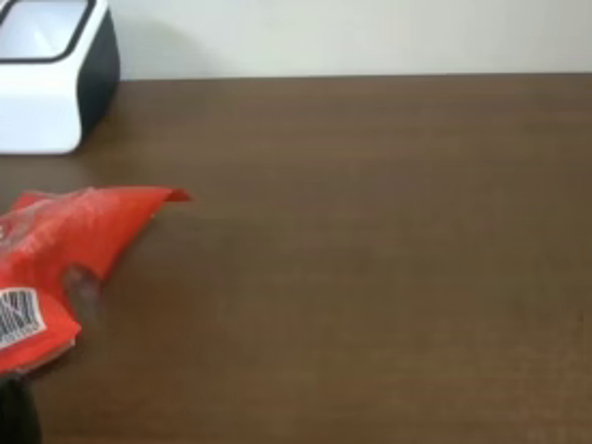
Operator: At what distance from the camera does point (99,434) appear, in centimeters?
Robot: 31.6 cm
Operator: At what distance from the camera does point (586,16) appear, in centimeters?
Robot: 57.9 cm
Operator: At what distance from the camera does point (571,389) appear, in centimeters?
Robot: 30.8 cm
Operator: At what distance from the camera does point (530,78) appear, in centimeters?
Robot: 59.3 cm
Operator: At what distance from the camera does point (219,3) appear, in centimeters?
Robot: 60.4 cm
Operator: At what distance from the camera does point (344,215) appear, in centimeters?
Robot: 43.8 cm
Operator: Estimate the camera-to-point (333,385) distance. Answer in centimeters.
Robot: 32.4 cm
